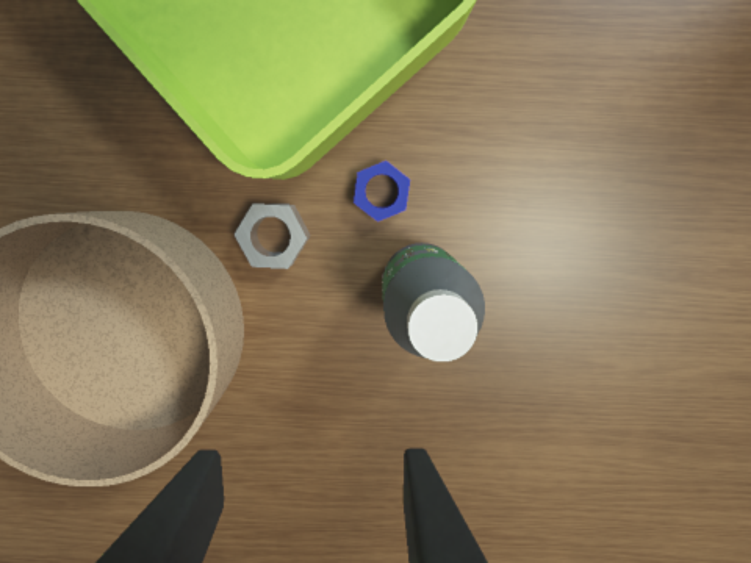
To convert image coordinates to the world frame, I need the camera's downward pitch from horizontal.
80 degrees

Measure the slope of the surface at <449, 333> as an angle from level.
0 degrees

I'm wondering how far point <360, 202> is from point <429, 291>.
106 millimeters

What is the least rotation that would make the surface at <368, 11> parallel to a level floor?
0 degrees

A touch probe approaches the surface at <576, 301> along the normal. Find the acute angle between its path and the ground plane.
90 degrees

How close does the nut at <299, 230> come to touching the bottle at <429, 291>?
52 millimeters

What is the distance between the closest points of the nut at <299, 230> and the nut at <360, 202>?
35 millimeters

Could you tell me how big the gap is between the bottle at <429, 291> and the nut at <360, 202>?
22 millimeters

